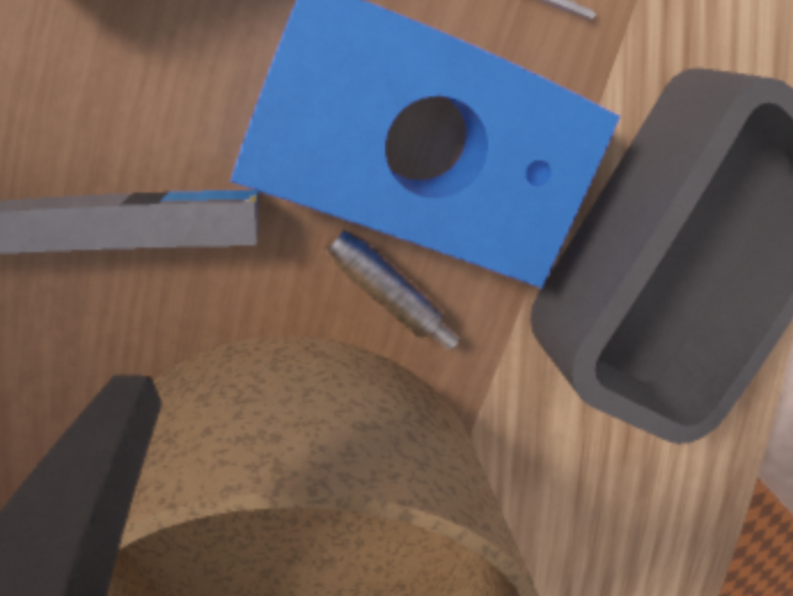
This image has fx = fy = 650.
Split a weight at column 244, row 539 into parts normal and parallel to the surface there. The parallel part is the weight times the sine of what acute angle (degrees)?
0
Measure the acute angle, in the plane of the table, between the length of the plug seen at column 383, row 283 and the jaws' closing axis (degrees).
45
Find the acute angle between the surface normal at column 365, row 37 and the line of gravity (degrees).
0
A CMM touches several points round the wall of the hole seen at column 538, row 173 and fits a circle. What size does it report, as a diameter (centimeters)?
0.7
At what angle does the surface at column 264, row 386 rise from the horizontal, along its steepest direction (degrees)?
90
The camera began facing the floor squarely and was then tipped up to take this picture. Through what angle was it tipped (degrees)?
23
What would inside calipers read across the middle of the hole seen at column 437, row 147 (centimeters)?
2.7
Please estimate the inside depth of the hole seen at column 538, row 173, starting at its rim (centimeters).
0.4
